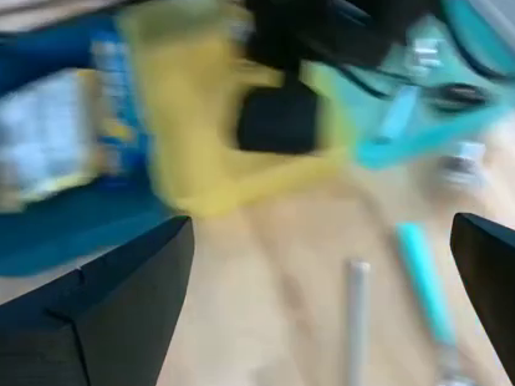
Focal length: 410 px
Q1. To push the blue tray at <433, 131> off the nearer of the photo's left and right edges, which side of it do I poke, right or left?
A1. Left.

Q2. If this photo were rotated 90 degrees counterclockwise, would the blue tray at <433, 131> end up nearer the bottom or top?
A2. Top.

